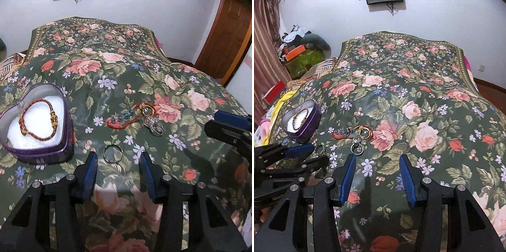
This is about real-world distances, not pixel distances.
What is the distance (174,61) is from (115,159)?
86.73 inches

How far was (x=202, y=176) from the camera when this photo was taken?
0.123 metres

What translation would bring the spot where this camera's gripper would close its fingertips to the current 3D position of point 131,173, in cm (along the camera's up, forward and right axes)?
(-1.7, -1.2, 1.3)

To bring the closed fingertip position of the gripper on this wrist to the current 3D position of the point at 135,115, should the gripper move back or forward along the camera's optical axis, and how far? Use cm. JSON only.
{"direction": "forward", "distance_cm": 4.2}

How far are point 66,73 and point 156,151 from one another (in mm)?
179

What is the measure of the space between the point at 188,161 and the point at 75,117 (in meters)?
0.163

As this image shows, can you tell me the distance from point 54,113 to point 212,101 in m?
0.252

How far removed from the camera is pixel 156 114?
7.14 inches

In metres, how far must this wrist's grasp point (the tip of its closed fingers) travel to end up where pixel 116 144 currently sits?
0.014

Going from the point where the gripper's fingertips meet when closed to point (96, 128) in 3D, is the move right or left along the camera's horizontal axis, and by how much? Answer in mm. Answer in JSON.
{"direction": "left", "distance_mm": 30}

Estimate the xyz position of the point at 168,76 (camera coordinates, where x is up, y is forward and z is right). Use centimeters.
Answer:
(10.0, 21.8, 8.8)

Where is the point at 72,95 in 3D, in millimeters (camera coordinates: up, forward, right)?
(46, 162, -80)

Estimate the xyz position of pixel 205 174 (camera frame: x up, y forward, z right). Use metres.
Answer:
(-0.065, 0.124, 0.107)

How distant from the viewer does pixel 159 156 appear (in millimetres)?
138

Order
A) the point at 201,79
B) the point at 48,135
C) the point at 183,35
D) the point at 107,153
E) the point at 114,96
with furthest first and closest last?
the point at 183,35, the point at 201,79, the point at 114,96, the point at 107,153, the point at 48,135

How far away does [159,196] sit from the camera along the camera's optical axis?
0.212ft

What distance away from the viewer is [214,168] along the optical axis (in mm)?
123

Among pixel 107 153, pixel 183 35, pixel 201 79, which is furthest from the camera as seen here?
pixel 183 35

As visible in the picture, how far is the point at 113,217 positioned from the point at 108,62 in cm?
23.9

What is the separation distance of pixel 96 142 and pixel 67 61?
157 mm

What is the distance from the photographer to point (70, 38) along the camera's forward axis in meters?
0.412

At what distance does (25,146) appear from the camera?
0.277ft

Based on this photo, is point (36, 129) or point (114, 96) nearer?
point (36, 129)

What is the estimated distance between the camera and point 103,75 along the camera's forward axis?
0.169 meters

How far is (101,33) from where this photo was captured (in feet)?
1.534

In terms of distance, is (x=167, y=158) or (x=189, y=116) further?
(x=189, y=116)

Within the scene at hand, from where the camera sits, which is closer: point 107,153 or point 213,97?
point 107,153
